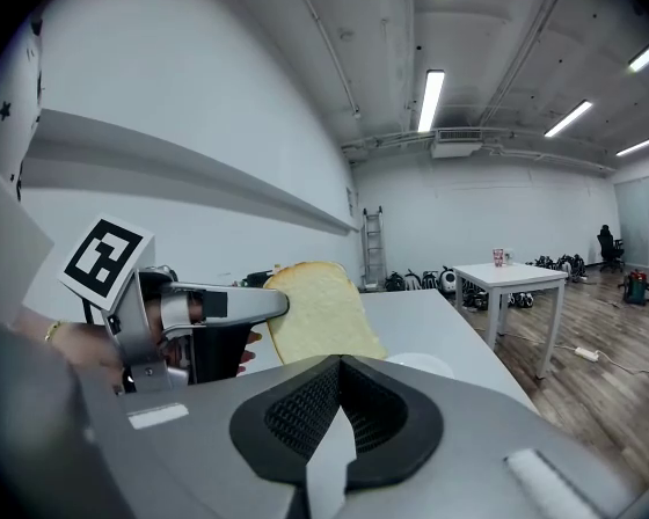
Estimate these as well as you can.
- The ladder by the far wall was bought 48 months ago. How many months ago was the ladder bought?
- The ladder was bought 48 months ago.
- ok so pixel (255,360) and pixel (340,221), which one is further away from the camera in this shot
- pixel (340,221)
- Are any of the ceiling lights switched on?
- Yes, they are on.
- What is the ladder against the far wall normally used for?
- Climbing to reach high places.
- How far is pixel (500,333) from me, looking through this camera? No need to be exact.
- 1226 mm
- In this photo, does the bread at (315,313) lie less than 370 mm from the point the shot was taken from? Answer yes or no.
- yes
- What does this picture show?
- A gripper holds a slice of bread over a white table in a large white room with a wooden floor, with another small white table and assorted equipment in the background.
